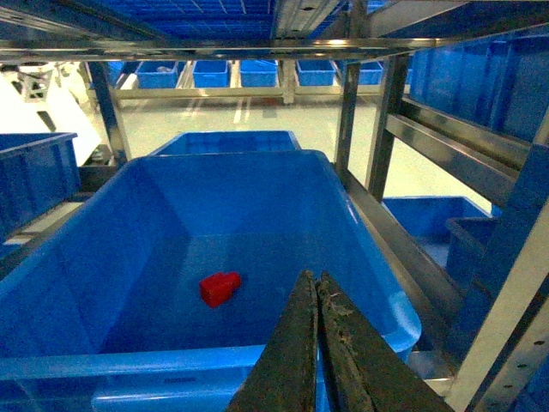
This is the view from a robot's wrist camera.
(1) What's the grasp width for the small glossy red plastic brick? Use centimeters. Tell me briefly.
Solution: I'd put it at 4.3 cm.
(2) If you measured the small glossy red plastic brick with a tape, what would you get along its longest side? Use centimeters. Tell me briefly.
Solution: 6.3 cm end to end.
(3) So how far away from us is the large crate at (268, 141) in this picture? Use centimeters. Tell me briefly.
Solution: Looks like 102.1 cm.
